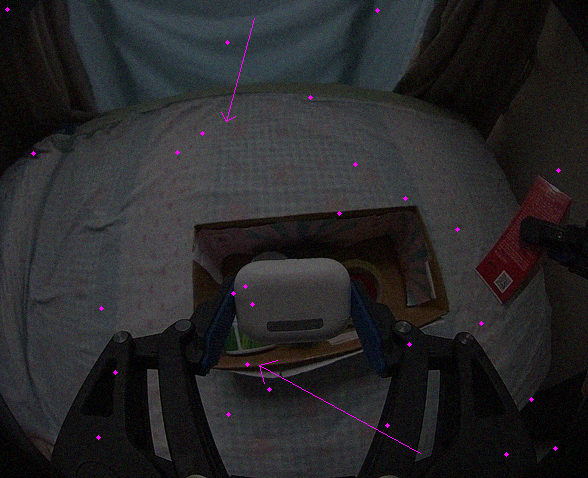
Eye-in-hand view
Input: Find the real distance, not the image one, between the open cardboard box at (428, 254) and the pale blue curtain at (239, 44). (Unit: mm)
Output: 869 mm
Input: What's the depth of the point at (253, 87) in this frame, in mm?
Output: 553 mm
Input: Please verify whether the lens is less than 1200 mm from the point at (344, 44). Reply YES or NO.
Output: YES
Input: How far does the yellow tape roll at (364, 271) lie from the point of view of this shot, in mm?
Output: 331 mm
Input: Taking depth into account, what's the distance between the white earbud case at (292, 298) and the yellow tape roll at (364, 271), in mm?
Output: 256 mm
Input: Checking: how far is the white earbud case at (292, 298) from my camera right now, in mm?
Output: 100 mm
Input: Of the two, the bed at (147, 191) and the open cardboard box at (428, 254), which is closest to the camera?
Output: the open cardboard box
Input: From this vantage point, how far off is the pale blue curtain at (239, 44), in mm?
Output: 606 mm
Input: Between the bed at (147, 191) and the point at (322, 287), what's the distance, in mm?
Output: 450 mm
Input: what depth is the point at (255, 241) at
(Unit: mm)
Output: 324 mm
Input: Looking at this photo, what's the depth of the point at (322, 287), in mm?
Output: 101 mm
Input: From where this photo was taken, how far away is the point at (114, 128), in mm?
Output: 472 mm
